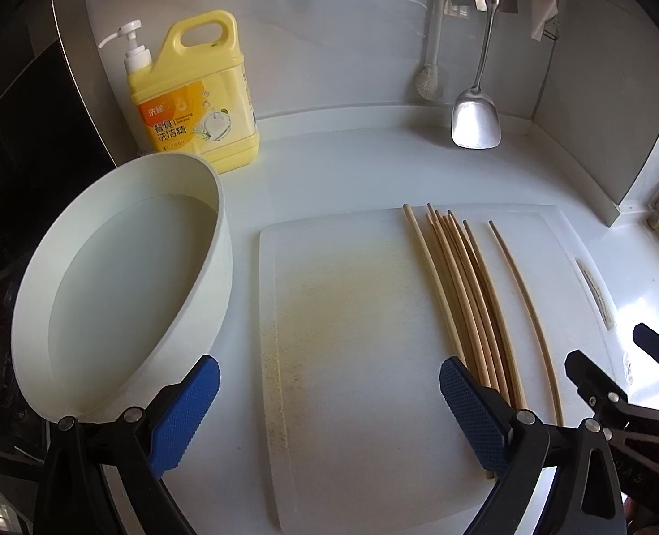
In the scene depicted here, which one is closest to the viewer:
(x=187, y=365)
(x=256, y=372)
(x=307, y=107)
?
(x=187, y=365)

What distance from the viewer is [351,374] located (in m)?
0.18

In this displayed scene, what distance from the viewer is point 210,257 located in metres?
0.16

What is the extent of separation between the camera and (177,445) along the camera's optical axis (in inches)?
2.52

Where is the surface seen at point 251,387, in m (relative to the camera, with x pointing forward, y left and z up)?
(0.189, 0.059, -0.090)

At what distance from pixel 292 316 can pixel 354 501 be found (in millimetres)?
147

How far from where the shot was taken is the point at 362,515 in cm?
12.6

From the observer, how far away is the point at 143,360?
178 millimetres

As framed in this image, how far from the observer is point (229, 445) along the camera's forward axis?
0.16 m

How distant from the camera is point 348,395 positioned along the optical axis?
0.18 m

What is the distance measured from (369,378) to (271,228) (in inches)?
6.62

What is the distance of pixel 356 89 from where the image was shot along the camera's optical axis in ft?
1.16

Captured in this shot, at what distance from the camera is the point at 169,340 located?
0.436ft

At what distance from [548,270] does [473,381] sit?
23.2 centimetres

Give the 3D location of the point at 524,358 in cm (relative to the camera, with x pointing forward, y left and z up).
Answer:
(17.7, -16.3, -7.4)

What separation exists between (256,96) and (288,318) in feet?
1.06

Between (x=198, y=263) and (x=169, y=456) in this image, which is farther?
(x=198, y=263)

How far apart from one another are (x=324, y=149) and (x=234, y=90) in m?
0.15

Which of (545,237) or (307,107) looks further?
(307,107)

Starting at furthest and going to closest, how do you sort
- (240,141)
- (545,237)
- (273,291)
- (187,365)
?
(240,141), (545,237), (273,291), (187,365)

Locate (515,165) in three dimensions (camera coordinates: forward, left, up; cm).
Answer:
(34.8, -29.9, 16.8)

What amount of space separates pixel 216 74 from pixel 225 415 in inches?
13.01

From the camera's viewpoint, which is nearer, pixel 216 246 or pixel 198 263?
pixel 216 246
